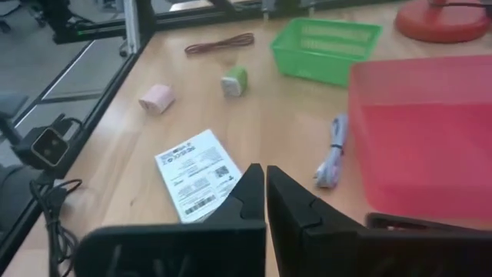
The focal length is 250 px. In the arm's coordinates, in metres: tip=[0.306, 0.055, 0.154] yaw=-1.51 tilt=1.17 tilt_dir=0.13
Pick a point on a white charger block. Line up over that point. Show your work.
White charger block: at (157, 98)
Going straight down, the gripper lands: below the picture
Error right in the picture: about -0.171 m
Error up in the picture: about 0.265 m
Picture right, in the arm's axes = (cos(yaw), sin(yaw)) = (cos(-1.51), sin(-1.51)) = (0.061, -0.998)
Picture up, in the arm's axes = (-sin(yaw), cos(yaw)) = (0.998, 0.061)
Move = error right * picture right + error up * picture up = -0.171 * (0.061, -0.998) + 0.265 * (0.998, 0.061) = (0.254, 0.187) m
Target = tip + move = (0.306, 0.055) + (0.254, 0.187) = (0.560, 0.242) m
Distance to move = sqrt(0.254^2 + 0.187^2) = 0.315 m
Lined up already (within 0.02 m)? 0.315 >= 0.02, so no
